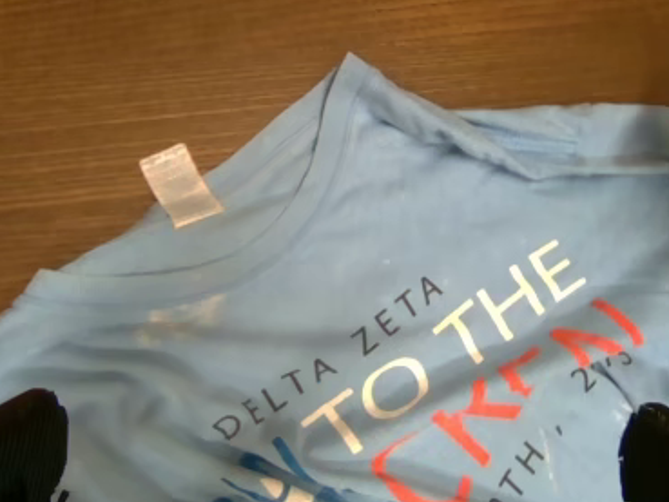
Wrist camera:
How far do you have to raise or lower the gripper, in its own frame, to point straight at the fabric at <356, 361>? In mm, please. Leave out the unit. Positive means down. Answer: 139
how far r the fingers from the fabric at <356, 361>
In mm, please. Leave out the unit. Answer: 228
